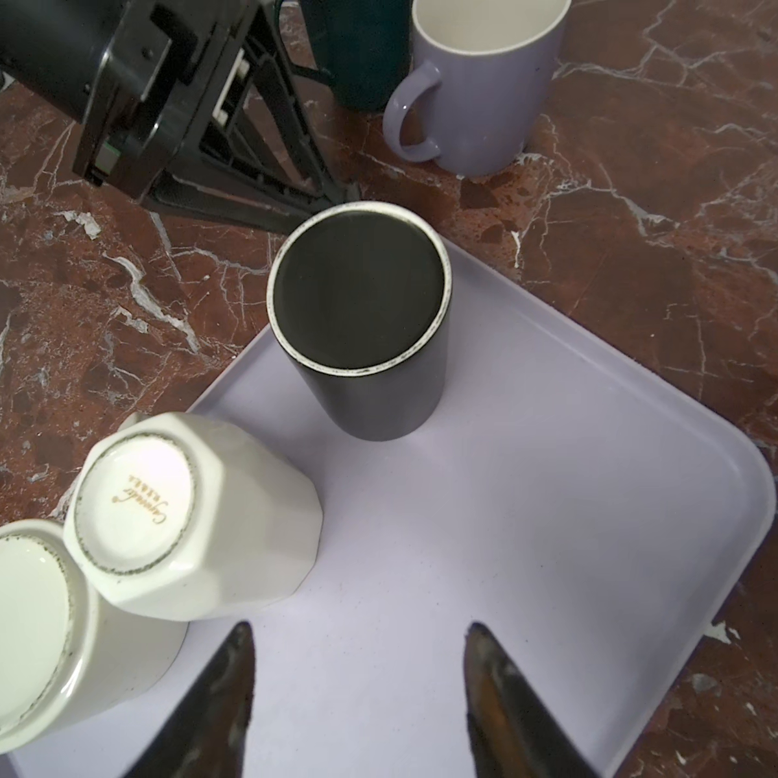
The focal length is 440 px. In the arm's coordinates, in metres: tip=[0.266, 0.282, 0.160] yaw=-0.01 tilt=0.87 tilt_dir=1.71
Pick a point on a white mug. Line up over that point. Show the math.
White mug: at (30, 655)
Where the gripper would land: (406, 609)
Gap right in the image ≈ -0.142 m
Gap up in the image ≈ -0.014 m
Image right, in the arm's axes = (cos(yaw), sin(yaw)) = (cos(-0.01), sin(-0.01)) = (1.000, -0.010)
Image up, in the arm's axes = (-sin(yaw), cos(yaw)) = (0.010, 1.000)
Move = gap right * image right + gap up * image up = -0.142 * (1.000, -0.010) + (-0.014) * (0.010, 1.000) = (-0.142, -0.013) m
Goal = tip + move = (0.266, 0.282) + (-0.142, -0.013) = (0.124, 0.269) m
Length of the move = sqrt((-0.142)^2 + (-0.013)^2) = 0.143 m
Lined up to begin with (within 0.02 m)? 0.143 >= 0.02, so no
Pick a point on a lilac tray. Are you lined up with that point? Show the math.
Lilac tray: at (566, 514)
Where the gripper would land: (406, 609)
Gap right in the image ≈ 0.086 m
Gap up in the image ≈ 0.044 m
Image right, in the arm's axes = (cos(yaw), sin(yaw)) = (cos(-0.01), sin(-0.01)) = (1.000, -0.010)
Image up, in the arm's axes = (-sin(yaw), cos(yaw)) = (0.010, 1.000)
Move = gap right * image right + gap up * image up = 0.086 * (1.000, -0.010) + 0.044 * (0.010, 1.000) = (0.086, 0.043) m
Goal = tip + move = (0.266, 0.282) + (0.086, 0.043) = (0.352, 0.325) m
Length of the move = sqrt(0.086^2 + 0.043^2) = 0.096 m
Lined up (within 0.02 m)? 0.096 >= 0.02, so no
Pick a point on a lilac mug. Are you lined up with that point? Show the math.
Lilac mug: at (475, 85)
Where the gripper would land: (406, 609)
Gap right in the image ≈ 0.053 m
Gap up in the image ≈ 0.256 m
Image right, in the arm's axes = (cos(yaw), sin(yaw)) = (cos(-0.01), sin(-0.01)) = (1.000, -0.010)
Image up, in the arm's axes = (-sin(yaw), cos(yaw)) = (0.010, 1.000)
Move = gap right * image right + gap up * image up = 0.053 * (1.000, -0.010) + 0.256 * (0.010, 1.000) = (0.056, 0.255) m
Goal = tip + move = (0.266, 0.282) + (0.056, 0.255) = (0.322, 0.537) m
Length of the move = sqrt(0.056^2 + 0.255^2) = 0.261 m
Lined up (within 0.02 m)? 0.261 >= 0.02, so no
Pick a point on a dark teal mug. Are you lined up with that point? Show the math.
Dark teal mug: at (358, 30)
Where the gripper would land: (406, 609)
Gap right in the image ≈ -0.014 m
Gap up in the image ≈ 0.325 m
Image right, in the arm's axes = (cos(yaw), sin(yaw)) = (cos(-0.01), sin(-0.01)) = (1.000, -0.010)
Image up, in the arm's axes = (-sin(yaw), cos(yaw)) = (0.010, 1.000)
Move = gap right * image right + gap up * image up = -0.014 * (1.000, -0.010) + 0.325 * (0.010, 1.000) = (-0.011, 0.325) m
Goal = tip + move = (0.266, 0.282) + (-0.011, 0.325) = (0.255, 0.607) m
Length of the move = sqrt((-0.011)^2 + 0.325^2) = 0.325 m
Lined up (within 0.02 m)? 0.325 >= 0.02, so no
